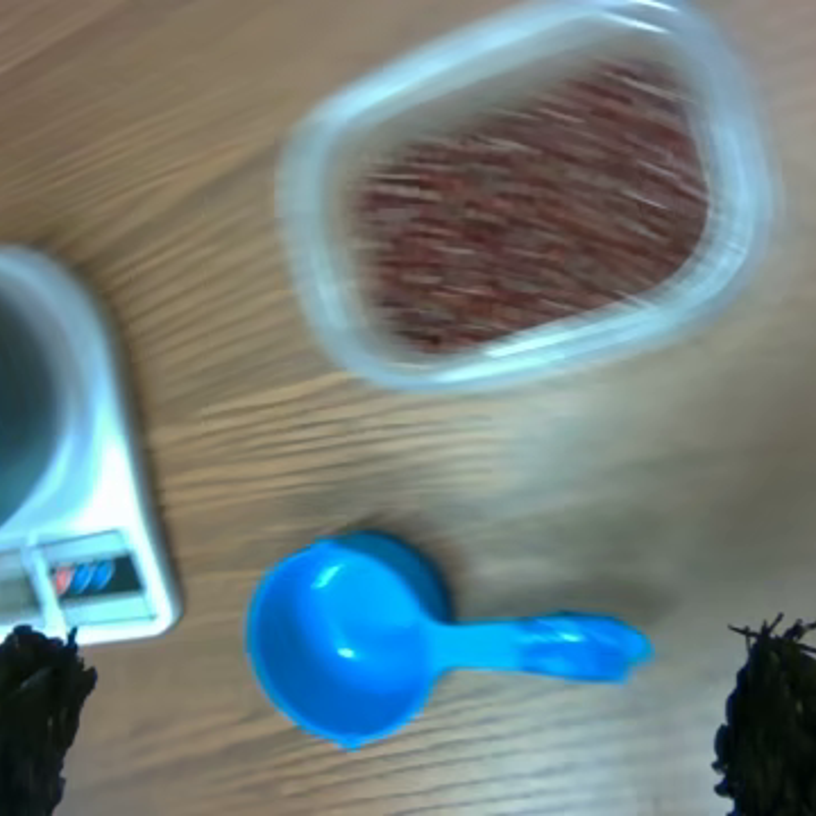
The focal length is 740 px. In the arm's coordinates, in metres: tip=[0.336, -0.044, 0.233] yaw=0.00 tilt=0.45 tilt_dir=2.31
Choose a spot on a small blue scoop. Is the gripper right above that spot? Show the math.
Small blue scoop: at (357, 642)
Spot straight below the gripper: (583, 431)
Gap right in the image ≈ -0.104 m
Gap up in the image ≈ -0.108 m
Image right, in the arm's axes = (cos(yaw), sin(yaw)) = (cos(0.00), sin(0.00)) = (1.000, 0.000)
Image up, in the arm's axes = (-sin(yaw), cos(yaw)) = (0.000, 1.000)
Move = gap right · image right + gap up · image up = -0.104 · (1.000, 0.000) + (-0.108) · (0.000, 1.000) = (-0.104, -0.108) m
Target = tip + move = (0.336, -0.044) + (-0.104, -0.108) = (0.232, -0.152) m
Distance to move = √((-0.104)² + (-0.108)²) = 0.150 m
Lined up (within 0.02 m)? 0.150 ≥ 0.02, so no
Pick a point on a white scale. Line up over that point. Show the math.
White scale: at (60, 574)
Spot straight below the gripper: (583, 431)
Gap right in the image ≈ -0.277 m
Gap up in the image ≈ -0.092 m
Image right, in the arm's axes = (cos(yaw), sin(yaw)) = (cos(0.00), sin(0.00)) = (1.000, 0.000)
Image up, in the arm's axes = (-sin(yaw), cos(yaw)) = (0.000, 1.000)
Move = gap right · image right + gap up · image up = -0.277 · (1.000, 0.000) + (-0.092) · (0.000, 1.000) = (-0.277, -0.092) m
Target = tip + move = (0.336, -0.044) + (-0.277, -0.092) = (0.059, -0.136) m
Distance to move = √((-0.277)² + (-0.092)²) = 0.292 m
Lined up to begin with (within 0.02 m)? 0.292 ≥ 0.02, so no
